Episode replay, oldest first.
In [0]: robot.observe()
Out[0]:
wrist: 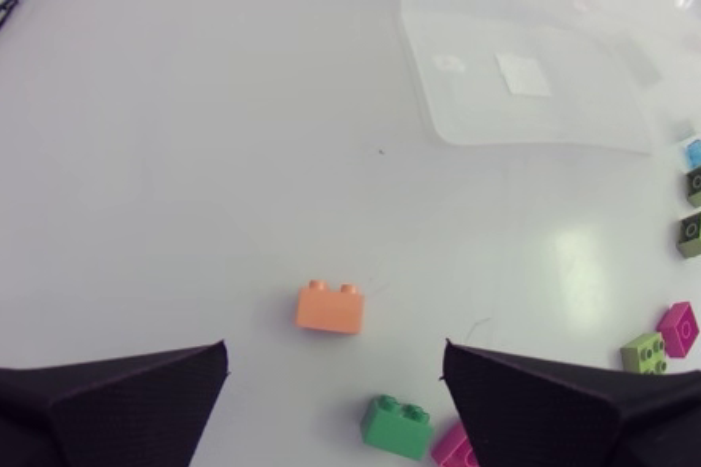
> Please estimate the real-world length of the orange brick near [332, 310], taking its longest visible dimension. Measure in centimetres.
Around 3.1 cm, longest side.
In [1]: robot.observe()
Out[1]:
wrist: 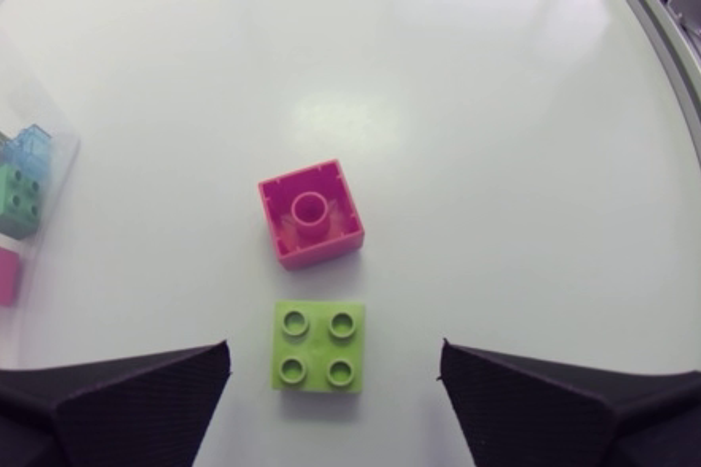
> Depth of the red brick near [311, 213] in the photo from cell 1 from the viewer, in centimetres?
I'd say 13.5 cm.
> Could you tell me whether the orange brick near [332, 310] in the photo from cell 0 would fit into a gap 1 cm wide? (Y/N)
N.
